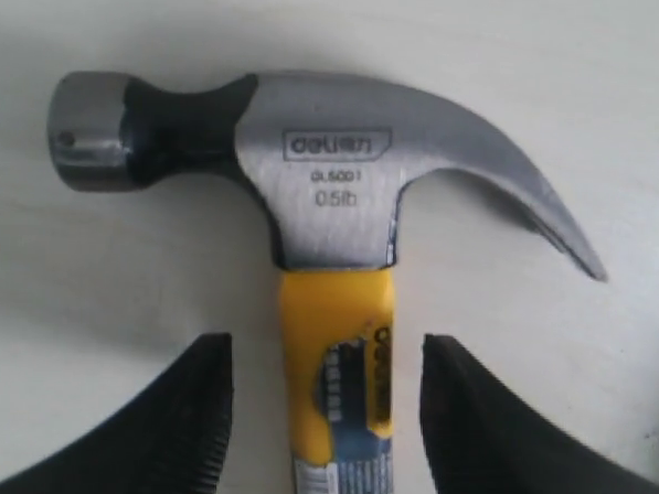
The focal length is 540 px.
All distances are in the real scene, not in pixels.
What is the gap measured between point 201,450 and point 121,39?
0.084 meters

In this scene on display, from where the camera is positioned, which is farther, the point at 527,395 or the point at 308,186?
the point at 527,395

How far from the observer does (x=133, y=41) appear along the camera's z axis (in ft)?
0.373

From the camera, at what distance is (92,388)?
0.446 ft

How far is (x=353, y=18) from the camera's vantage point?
115 millimetres

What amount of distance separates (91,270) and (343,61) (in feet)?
0.247

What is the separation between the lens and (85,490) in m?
0.063

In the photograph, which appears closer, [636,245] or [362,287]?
[362,287]

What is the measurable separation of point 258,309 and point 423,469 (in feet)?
0.209

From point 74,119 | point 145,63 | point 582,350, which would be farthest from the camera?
point 582,350

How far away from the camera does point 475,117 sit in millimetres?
105

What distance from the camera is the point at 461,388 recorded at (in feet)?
0.306

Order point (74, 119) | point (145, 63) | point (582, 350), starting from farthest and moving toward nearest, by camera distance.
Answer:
point (582, 350), point (145, 63), point (74, 119)

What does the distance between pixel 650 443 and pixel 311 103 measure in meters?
0.132

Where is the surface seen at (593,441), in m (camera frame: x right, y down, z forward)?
(0.071, 0.052, 0.150)

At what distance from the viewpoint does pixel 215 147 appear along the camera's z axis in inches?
3.87

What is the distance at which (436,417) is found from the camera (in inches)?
4.24

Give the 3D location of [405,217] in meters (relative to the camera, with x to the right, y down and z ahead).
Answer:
(0.018, -0.007, 0.129)

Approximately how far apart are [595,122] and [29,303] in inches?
5.43

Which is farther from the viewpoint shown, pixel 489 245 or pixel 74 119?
pixel 489 245

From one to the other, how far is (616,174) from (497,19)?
0.046m

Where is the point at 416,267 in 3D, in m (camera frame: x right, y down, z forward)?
(0.021, 0.005, 0.132)

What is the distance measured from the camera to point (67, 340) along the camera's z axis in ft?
0.432
